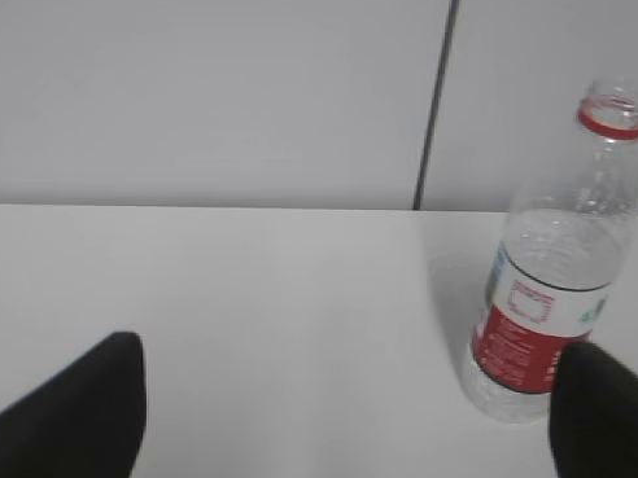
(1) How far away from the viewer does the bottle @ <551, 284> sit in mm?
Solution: ~298 mm.
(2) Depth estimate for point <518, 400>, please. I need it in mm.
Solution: ~363 mm.
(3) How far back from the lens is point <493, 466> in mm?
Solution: ~354 mm.
